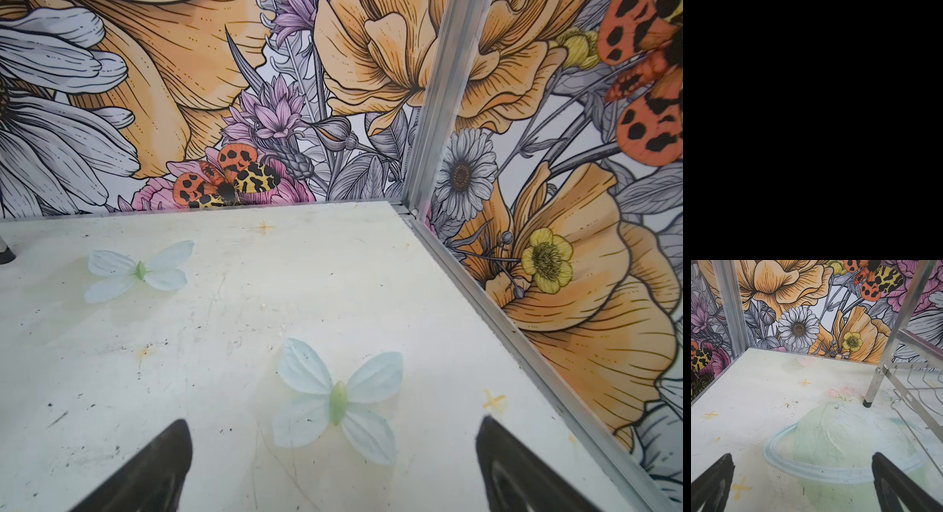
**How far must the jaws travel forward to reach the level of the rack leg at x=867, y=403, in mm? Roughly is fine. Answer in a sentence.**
Moving straight along its axis, the tool tip reaches the level of the rack leg at x=867, y=403 after 170 millimetres.

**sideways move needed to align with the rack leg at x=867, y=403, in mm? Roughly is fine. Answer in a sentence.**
The lateral move that lines the hand up with the rack leg at x=867, y=403 is 126 millimetres to the right.

